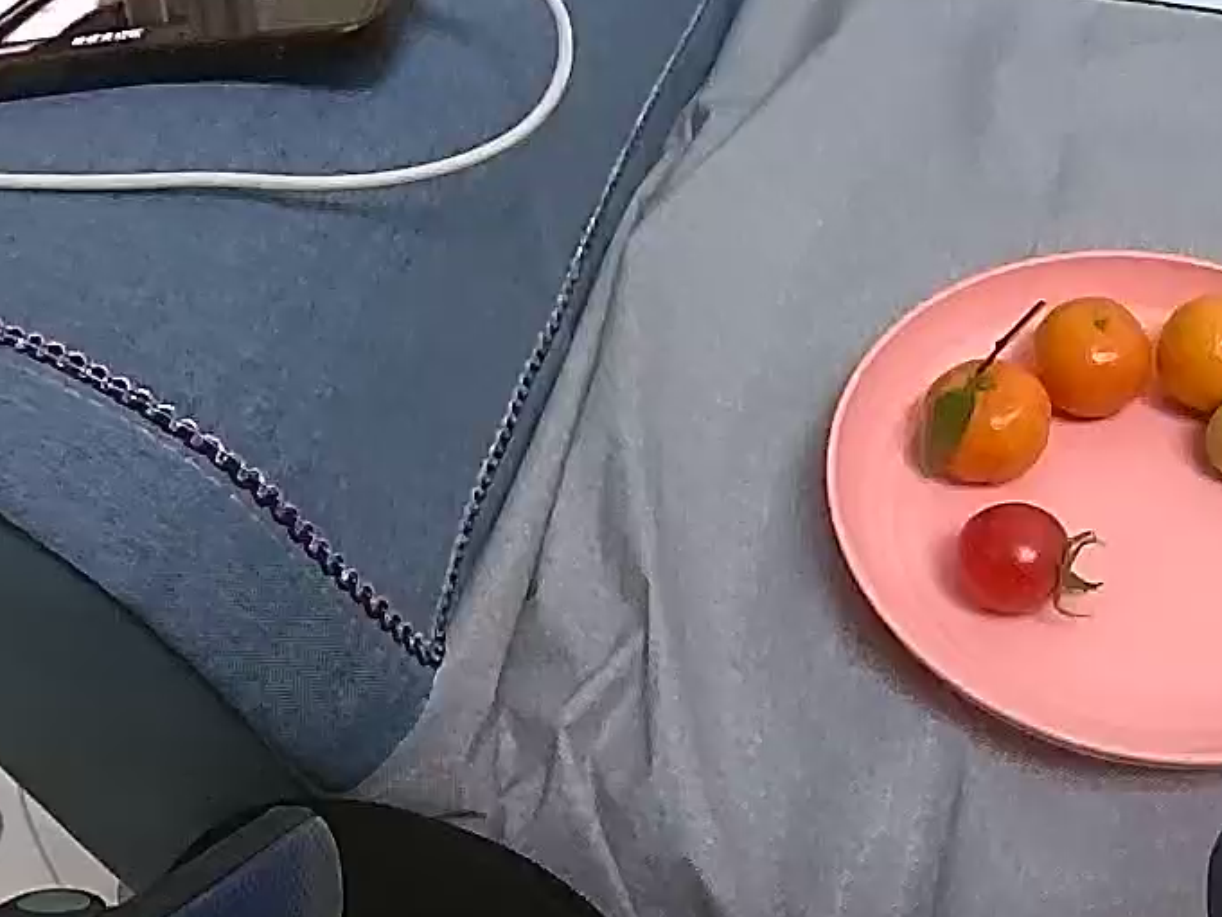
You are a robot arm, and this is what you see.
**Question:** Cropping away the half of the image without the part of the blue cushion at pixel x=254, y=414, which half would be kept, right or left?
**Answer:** left

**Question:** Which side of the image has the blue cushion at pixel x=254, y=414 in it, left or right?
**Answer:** left

